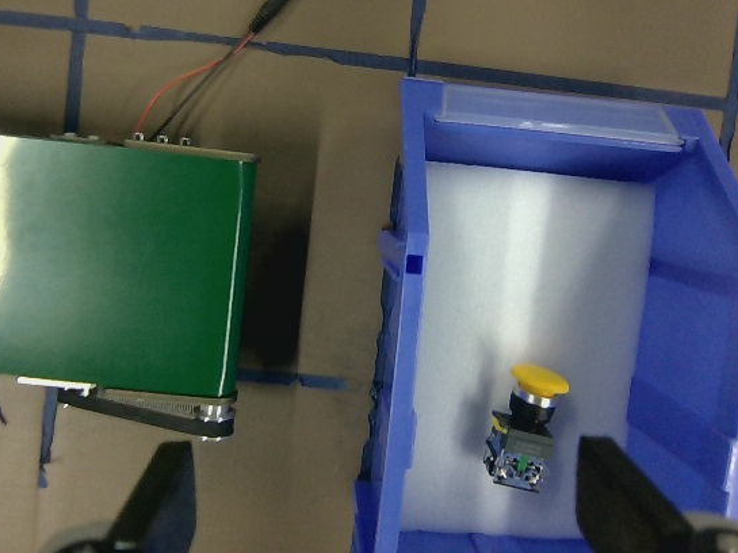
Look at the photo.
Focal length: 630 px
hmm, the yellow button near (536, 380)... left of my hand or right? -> Right!
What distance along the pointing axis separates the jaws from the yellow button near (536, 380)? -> Roughly 10.1 in.
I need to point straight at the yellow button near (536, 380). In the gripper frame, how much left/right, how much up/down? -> 4.8 in to the right and 2.9 in down.
